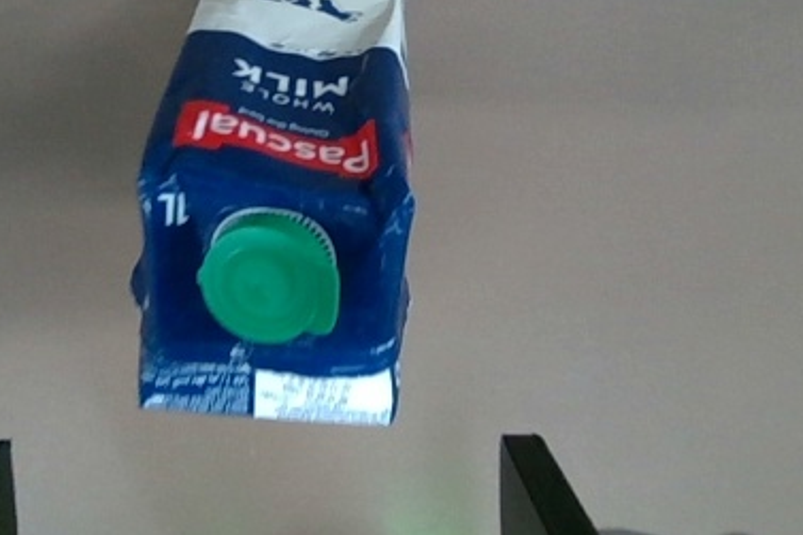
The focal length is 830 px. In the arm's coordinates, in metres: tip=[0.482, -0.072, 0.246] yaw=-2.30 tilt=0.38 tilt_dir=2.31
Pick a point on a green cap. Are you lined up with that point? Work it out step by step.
Green cap: pixel (267, 276)
Spot straight below the gripper: (272, 311)
Error right in the picture ≈ -0.001 m
Error up in the picture ≈ 0.009 m
Picture right, in the arm's axes = (cos(yaw), sin(yaw)) = (cos(-2.30), sin(-2.30)) = (-0.666, -0.746)
Picture up, in the arm's axes = (-sin(yaw), cos(yaw)) = (0.746, -0.666)
Move = error right × picture right + error up × picture up = -0.001 × (-0.666, -0.746) + 0.009 × (0.746, -0.666) = (0.007, -0.005) m
Goal = tip + move = (0.482, -0.072) + (0.007, -0.005) = (0.489, -0.077) m
Length of the move = √(0.007² + (-0.005)²) = 0.009 m
Lined up (within 0.02 m)? 0.009 < 0.02, so yes
